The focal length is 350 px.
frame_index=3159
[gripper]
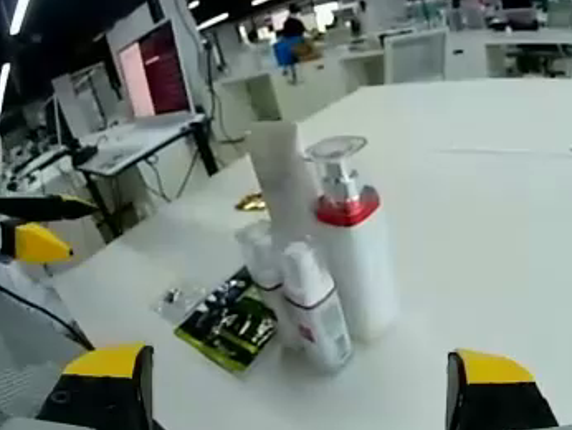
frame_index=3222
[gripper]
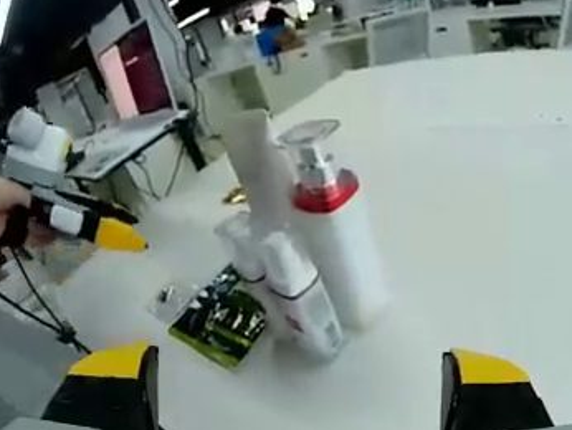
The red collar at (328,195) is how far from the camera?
It's 21.8 centimetres away.
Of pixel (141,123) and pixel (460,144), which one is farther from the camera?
That would be pixel (141,123).
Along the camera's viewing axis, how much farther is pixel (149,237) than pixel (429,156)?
That's about 9.2 centimetres.
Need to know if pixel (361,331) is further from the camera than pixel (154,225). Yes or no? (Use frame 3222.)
No
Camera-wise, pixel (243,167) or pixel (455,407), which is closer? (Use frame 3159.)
That's pixel (455,407).
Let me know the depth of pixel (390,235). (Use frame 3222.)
I'd estimate 36.5 centimetres.
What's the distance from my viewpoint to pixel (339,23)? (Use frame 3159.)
Looks like 503.1 centimetres.
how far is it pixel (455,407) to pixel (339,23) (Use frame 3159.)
Around 594.0 centimetres.
